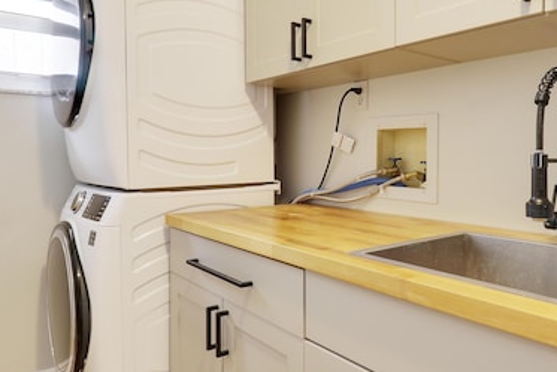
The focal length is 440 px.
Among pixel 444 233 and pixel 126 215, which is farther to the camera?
pixel 126 215

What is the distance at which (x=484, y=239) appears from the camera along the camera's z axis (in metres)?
1.26

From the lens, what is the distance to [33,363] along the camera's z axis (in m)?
2.28

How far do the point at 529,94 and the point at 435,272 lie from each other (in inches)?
29.1

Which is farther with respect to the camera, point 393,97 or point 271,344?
point 393,97

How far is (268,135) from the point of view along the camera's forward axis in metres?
2.00

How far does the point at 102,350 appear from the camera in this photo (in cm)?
165

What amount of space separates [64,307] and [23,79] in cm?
110

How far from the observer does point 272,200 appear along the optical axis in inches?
79.3

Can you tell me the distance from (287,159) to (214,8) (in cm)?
81

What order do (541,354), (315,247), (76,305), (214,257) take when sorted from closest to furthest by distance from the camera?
(541,354)
(315,247)
(214,257)
(76,305)

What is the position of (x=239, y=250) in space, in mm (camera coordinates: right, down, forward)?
(-109, 183, 1315)

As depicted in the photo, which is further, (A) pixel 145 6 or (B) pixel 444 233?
(A) pixel 145 6

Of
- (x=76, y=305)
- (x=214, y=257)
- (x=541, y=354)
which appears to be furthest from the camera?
(x=76, y=305)

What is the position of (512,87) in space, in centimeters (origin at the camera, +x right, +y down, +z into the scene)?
(72, -30, 130)

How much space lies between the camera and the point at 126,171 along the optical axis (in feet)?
5.35

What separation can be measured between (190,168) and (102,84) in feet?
1.44

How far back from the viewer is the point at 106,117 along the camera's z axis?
1610 mm

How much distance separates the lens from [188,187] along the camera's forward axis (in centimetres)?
179

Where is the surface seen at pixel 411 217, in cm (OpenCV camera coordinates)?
(49, 11, 162)

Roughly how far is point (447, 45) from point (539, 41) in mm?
244

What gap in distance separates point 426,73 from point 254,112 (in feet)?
2.49

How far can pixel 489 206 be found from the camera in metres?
1.38
